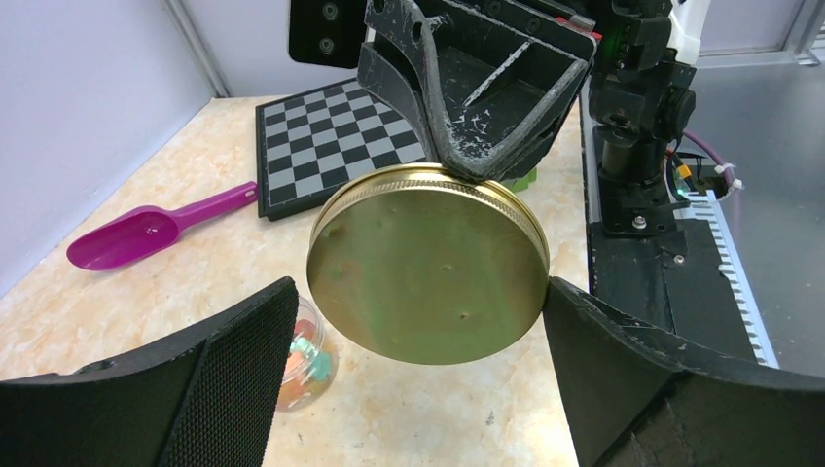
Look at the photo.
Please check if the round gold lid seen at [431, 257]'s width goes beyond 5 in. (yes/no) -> no
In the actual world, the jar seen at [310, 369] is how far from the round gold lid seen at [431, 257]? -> Best guess: 10.3 in.
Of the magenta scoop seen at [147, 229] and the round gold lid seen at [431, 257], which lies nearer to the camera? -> The round gold lid is in front.
